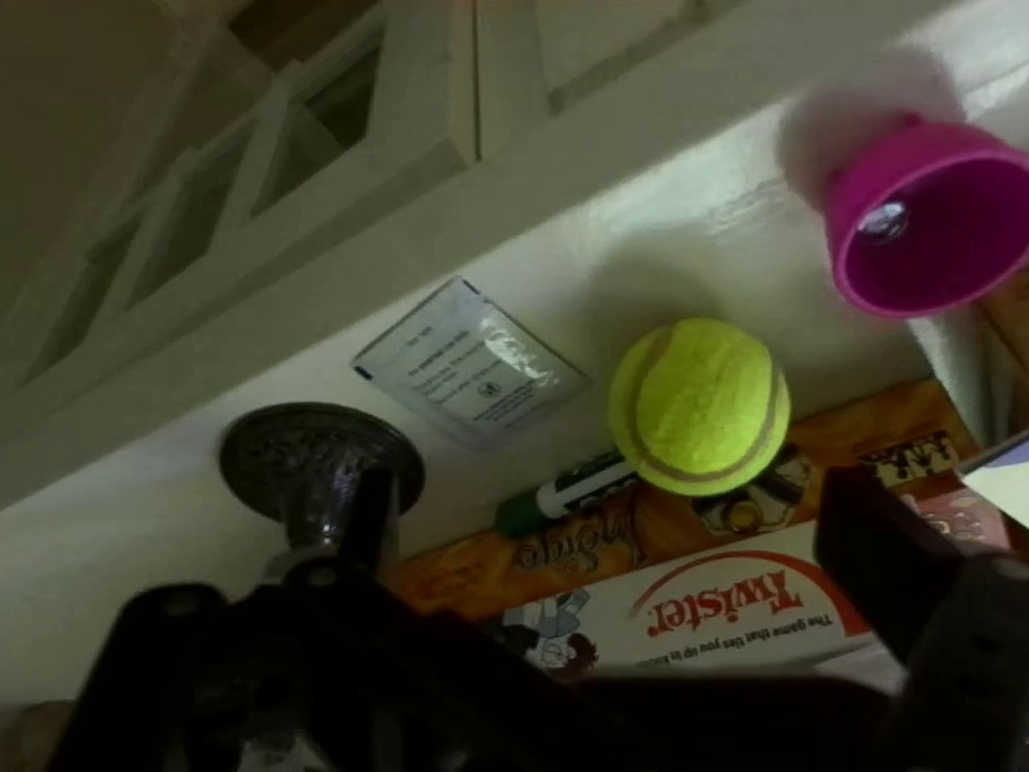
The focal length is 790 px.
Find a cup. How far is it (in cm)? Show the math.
Location: (942, 219)
Opposite edges: (873, 138), (988, 292)
Size in pixels = sqrt((988 - 873)^2 + (292 - 138)^2) = 192 px
Real size: about 5.9 cm
Distance = focal length * real size / size in pixels = 790 * 5.9 / 192 = 24.3 cm
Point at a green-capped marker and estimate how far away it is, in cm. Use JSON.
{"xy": [567, 494], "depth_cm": 35.6}
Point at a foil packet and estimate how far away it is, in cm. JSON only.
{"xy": [476, 366], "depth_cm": 31.2}
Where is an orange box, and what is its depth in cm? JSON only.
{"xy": [460, 569], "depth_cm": 39.4}
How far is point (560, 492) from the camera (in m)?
0.358
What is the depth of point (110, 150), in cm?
94.0
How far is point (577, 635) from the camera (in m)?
0.324
